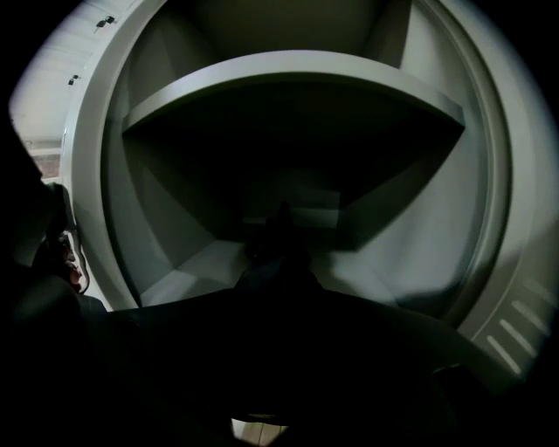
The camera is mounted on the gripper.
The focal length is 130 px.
From where the picture was taken, the point at column 401, row 203 is about 13 cm away.
From where the picture was taken, the point at column 209, row 214 is about 27 cm away.
From where the picture was taken, the point at column 397, row 217 is about 14 cm away.
From where the picture was taken, the point at column 169, row 280 is about 14 cm away.
From where the picture was taken, the point at column 387, row 285 is about 14 cm away.
From where the picture was taken, the point at column 354, row 290 is about 15 cm away.
The estimated depth of the point at column 182, row 245 from the camera is 19 cm.
